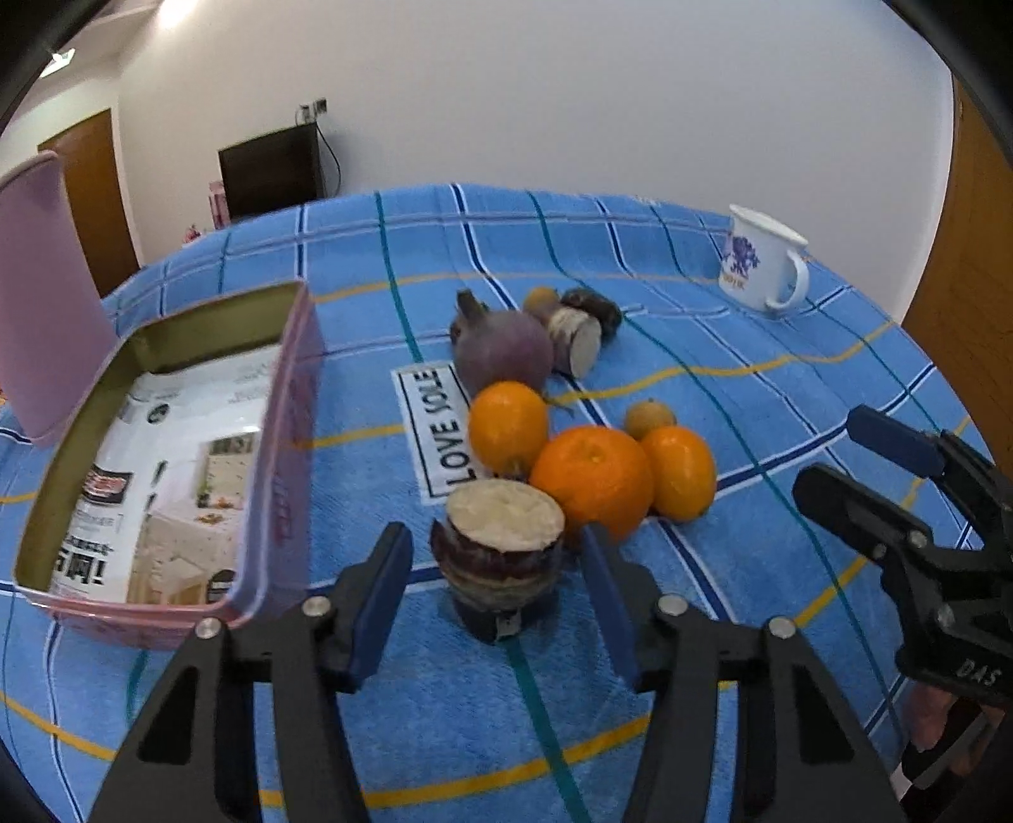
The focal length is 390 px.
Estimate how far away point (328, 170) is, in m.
1.310
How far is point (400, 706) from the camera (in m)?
0.098
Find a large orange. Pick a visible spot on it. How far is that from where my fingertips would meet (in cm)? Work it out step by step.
Where the fingertips would meet: at (495, 533), depth ~ 13.1 cm
Large orange: at (592, 470), depth ~ 12.9 cm
Ahead = object depth - fingertip depth = 12.9 - 13.1 = -0.2 cm
Right of the fingertips ~ 3.3 cm
Down from the fingertips ~ -2.2 cm
Straight-line distance = sqrt(ahead**2 + right**2 + down**2) = sqrt((-0.2)**2 + 3.3**2 + (-2.2)**2) = 4.0 cm
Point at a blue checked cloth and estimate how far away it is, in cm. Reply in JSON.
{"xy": [525, 730], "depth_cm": 9.4}
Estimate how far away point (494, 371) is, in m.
0.173
